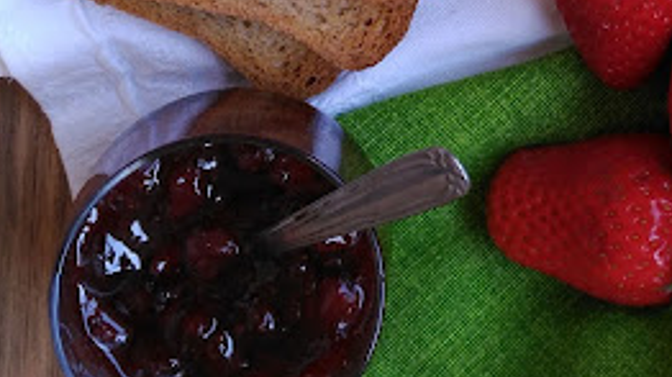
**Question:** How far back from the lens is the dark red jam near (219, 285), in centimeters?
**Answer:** 55.1 cm

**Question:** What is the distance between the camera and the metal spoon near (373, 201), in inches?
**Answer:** 21.0 in

